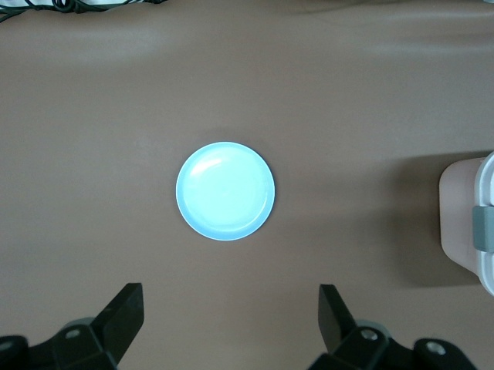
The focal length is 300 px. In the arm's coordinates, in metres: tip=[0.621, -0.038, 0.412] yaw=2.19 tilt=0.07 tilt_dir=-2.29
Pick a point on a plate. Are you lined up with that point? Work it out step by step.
Plate: pixel (226, 191)
Going straight down, the gripper lands at: (247, 215)
Error right in the image: about -0.039 m
Error up in the image: about 0.046 m
Image right, in the arm's axes = (cos(yaw), sin(yaw)) = (cos(2.19), sin(2.19)) = (-0.580, 0.814)
Image up, in the arm's axes = (-sin(yaw), cos(yaw)) = (-0.814, -0.580)
Move = error right * image right + error up * image up = -0.039 * (-0.580, 0.814) + 0.046 * (-0.814, -0.580) = (-0.015, -0.058) m
Goal = tip + move = (0.621, -0.038) + (-0.015, -0.058) = (0.606, -0.096) m
Length of the move = sqrt((-0.015)^2 + (-0.058)^2) = 0.060 m
Lined up (within 0.02 m)? 0.060 >= 0.02, so no
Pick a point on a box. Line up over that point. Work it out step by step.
Box: pixel (472, 232)
Going straight down, the gripper lands at: (247, 215)
Error right in the image: about 0.332 m
Error up in the image: about -0.013 m
Image right, in the arm's axes = (cos(yaw), sin(yaw)) = (cos(2.19), sin(2.19)) = (-0.580, 0.814)
Image up, in the arm's axes = (-sin(yaw), cos(yaw)) = (-0.814, -0.580)
Move = error right * image right + error up * image up = 0.332 * (-0.580, 0.814) + (-0.013) * (-0.814, -0.580) = (-0.182, 0.278) m
Goal = tip + move = (0.621, -0.038) + (-0.182, 0.278) = (0.439, 0.240) m
Length of the move = sqrt((-0.182)^2 + 0.278^2) = 0.332 m
Lined up to begin with (within 0.02 m)? 0.332 >= 0.02, so no
